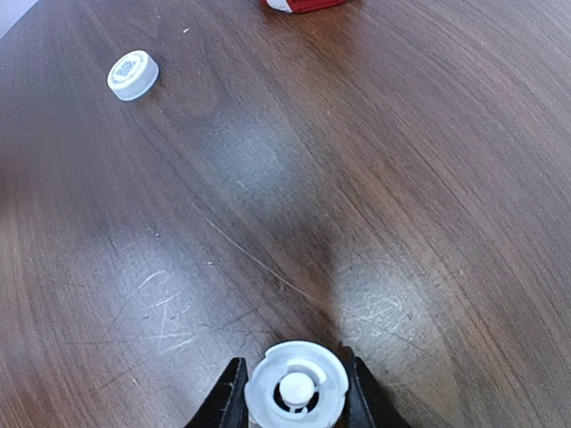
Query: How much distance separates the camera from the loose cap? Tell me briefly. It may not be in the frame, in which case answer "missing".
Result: I'd estimate 5.6 inches.
